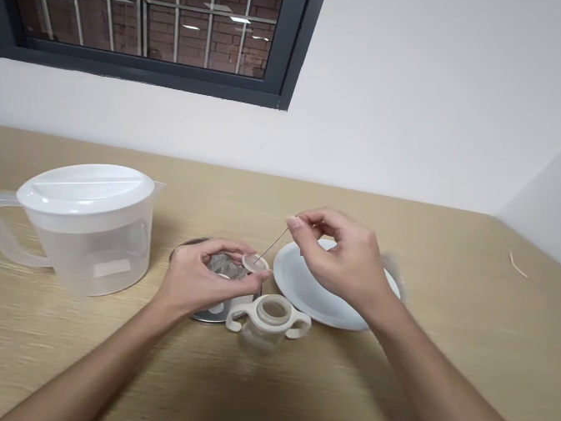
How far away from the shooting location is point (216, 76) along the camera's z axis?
2.217 ft

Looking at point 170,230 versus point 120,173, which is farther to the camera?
point 170,230

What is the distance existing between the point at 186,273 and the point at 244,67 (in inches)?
68.50

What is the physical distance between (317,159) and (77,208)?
0.886 m

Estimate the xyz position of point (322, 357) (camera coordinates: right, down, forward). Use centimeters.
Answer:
(5.3, 24.5, 37.8)

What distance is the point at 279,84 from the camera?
701 millimetres

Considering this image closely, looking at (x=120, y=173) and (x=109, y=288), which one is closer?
(x=120, y=173)

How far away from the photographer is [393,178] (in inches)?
42.29

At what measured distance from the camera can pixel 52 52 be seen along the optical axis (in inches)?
25.68

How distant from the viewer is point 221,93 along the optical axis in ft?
2.296

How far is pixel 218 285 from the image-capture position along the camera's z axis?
0.920ft

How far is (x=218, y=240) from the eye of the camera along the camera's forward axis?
30.2 centimetres

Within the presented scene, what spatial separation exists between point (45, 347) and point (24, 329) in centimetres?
4.4

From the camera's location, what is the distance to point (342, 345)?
39.6cm

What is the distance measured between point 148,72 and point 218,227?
0.639 meters

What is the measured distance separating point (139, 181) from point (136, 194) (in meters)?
0.025

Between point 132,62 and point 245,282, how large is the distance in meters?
0.853

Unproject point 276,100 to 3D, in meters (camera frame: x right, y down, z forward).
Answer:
(-0.011, -0.431, 0.711)

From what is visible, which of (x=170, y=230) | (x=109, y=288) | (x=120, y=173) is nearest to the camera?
(x=120, y=173)

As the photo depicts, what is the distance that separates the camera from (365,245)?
9.46 inches

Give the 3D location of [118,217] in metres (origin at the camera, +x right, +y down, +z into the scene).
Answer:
(-0.191, 0.010, 0.300)

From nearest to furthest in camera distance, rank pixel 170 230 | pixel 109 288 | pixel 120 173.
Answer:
pixel 120 173 → pixel 109 288 → pixel 170 230
